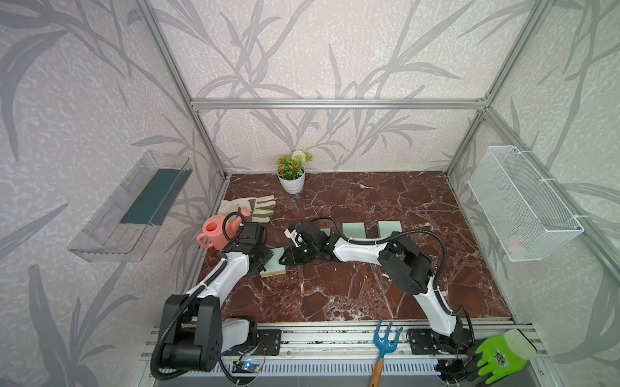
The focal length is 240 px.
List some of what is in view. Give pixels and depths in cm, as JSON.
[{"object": "potted plant white pot", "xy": [291, 170], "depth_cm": 102.4}]
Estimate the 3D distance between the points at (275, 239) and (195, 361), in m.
0.599
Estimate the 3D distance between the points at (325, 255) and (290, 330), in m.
0.298
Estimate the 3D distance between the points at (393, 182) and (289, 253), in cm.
66.0
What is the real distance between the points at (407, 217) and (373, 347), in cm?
53.4
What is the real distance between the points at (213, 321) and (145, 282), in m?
0.504
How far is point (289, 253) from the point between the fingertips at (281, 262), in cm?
9.7
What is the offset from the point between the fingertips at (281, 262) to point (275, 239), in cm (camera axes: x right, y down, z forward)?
-4.5, -6.2, 11.6
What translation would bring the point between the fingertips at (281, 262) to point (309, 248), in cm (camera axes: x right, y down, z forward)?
11.1, -7.4, -8.8
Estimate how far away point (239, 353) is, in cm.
72.8
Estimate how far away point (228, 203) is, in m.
1.106
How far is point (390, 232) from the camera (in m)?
0.973
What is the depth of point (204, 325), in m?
0.415
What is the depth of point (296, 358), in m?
0.728
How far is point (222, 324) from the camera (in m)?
0.455
